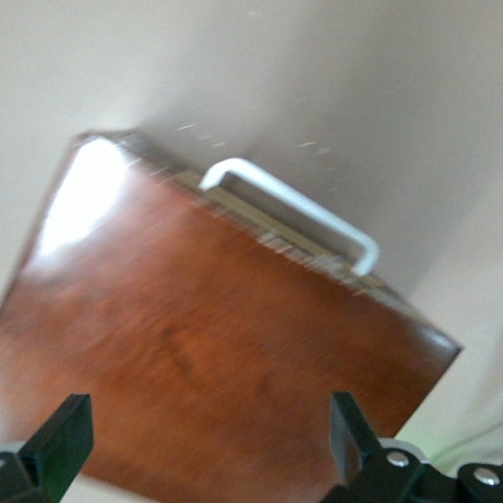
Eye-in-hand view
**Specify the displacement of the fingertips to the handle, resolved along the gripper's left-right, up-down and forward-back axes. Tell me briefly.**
Estimate: 1 inch right, 5 inches up and 7 inches forward.

